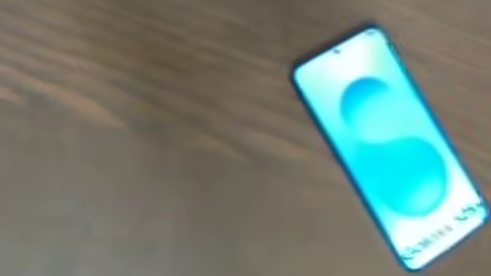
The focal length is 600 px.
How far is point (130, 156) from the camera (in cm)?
36.3
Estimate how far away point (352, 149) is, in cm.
39.7
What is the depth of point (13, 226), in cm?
33.9
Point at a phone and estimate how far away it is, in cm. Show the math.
Pixel: (358, 91)
Endpoints: (332, 47), (451, 248)
Apparent size = √((451 − 332)² + (248 − 47)²) = 234 px
Physical size ≈ 15.7 cm
Depth = focal length × physical size / apparent size = 600 × 15.7 / 234 = 40.3 cm
